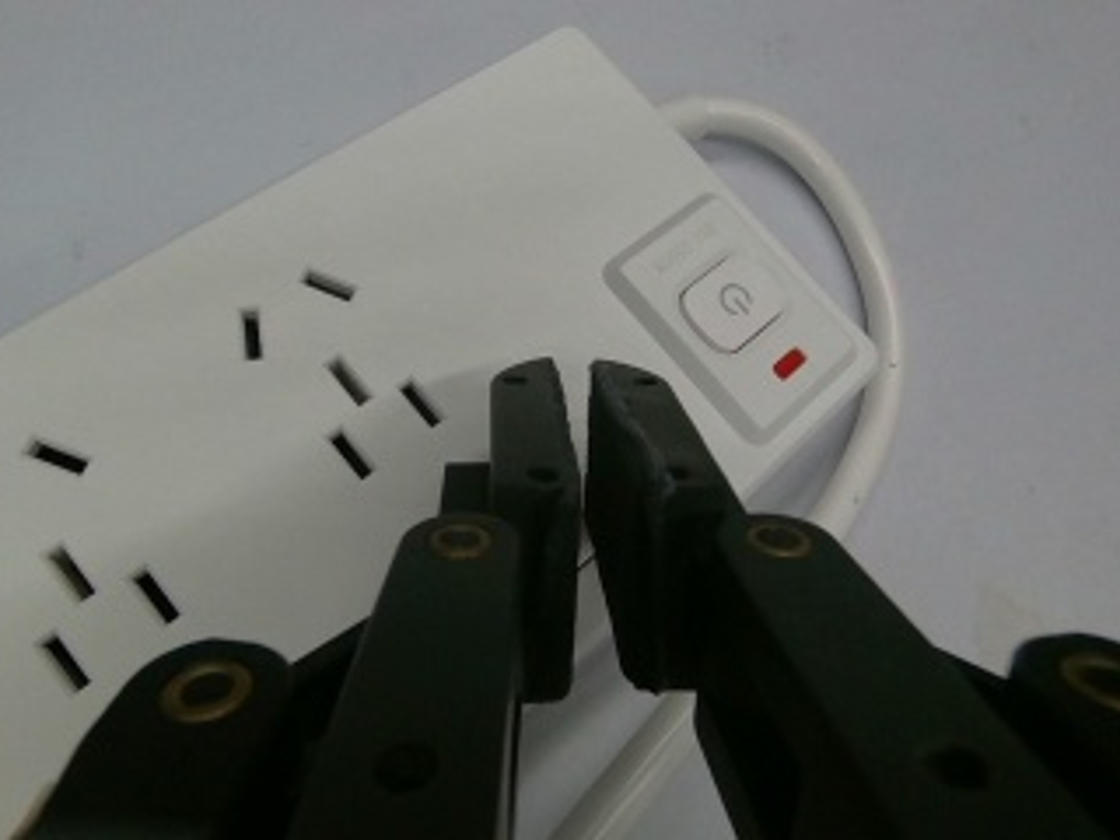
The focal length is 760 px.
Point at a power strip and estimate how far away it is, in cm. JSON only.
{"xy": [148, 484], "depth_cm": 10.2}
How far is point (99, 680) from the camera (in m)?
0.094
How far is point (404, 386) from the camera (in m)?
0.112
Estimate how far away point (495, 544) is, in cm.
7.1
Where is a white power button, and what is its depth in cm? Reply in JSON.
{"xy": [736, 302], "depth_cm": 12.3}
